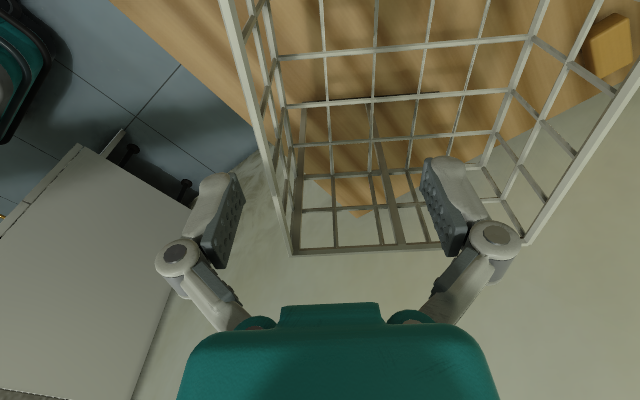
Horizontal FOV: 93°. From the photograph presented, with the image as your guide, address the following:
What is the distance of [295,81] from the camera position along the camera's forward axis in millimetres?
323

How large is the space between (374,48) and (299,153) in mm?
115

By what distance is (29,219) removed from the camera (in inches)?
28.83

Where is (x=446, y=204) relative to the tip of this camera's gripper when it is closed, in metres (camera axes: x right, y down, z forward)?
(0.036, 0.010, -0.025)

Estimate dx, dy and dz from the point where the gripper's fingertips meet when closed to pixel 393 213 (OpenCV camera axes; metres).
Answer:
(0.048, 0.018, 0.094)

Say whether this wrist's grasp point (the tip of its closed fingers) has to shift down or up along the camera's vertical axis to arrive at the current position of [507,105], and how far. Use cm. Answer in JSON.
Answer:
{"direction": "up", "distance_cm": 5.5}

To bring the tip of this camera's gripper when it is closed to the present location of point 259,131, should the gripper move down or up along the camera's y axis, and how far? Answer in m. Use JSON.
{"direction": "up", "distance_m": 0.021}

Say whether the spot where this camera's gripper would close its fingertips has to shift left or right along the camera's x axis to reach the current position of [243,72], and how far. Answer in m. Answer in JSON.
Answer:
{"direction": "left", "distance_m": 0.032}

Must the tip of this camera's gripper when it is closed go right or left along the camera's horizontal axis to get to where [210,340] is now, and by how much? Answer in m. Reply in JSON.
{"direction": "left", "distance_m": 0.025}

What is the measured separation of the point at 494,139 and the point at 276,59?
0.16 meters

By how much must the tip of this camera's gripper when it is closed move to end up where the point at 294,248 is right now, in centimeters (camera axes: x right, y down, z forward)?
(-2.0, 4.0, 8.0)

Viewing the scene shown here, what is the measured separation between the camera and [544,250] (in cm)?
33.1

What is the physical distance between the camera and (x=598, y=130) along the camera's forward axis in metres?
0.13

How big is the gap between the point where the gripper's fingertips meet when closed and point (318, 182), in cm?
30.6

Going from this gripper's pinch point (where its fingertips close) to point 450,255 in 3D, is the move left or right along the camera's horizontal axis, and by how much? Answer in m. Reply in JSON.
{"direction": "right", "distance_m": 0.038}

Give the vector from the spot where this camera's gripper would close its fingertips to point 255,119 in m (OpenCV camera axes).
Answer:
(-0.031, -0.025, 0.008)

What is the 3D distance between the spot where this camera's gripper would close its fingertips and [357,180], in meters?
0.31

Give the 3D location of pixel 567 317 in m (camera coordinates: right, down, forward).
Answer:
(0.233, 0.111, 0.288)

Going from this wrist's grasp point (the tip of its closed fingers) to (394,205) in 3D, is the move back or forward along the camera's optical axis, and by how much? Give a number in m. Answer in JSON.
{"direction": "forward", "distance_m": 0.099}
